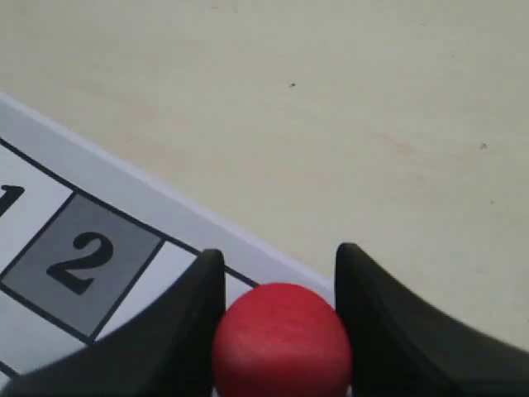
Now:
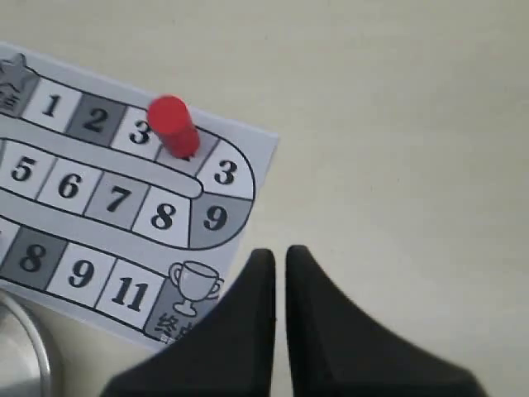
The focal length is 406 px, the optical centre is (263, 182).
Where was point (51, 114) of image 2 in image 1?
out of view
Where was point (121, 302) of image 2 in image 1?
out of view
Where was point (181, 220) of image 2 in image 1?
out of view
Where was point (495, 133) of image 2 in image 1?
out of view
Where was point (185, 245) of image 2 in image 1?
out of view
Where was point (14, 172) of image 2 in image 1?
out of view
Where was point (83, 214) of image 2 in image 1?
out of view
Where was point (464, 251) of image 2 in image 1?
out of view
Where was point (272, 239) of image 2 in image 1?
out of view
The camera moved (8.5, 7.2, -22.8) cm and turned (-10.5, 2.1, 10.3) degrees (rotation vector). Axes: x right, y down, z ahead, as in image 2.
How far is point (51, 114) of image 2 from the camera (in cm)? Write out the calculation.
In image 1: out of view, so can't triangulate
Estimated depth ~ 39.5 cm
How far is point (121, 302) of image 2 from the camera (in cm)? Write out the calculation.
In image 1: out of view, so can't triangulate
Estimated depth ~ 34.7 cm
